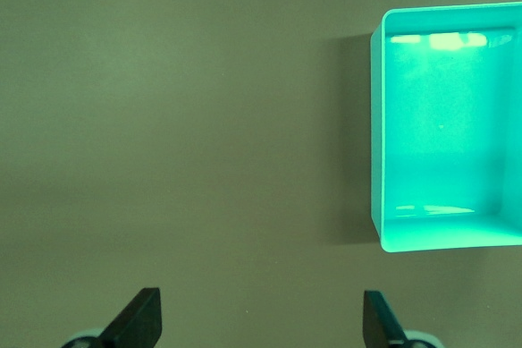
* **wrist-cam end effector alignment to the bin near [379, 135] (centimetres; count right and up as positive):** (14, 7)
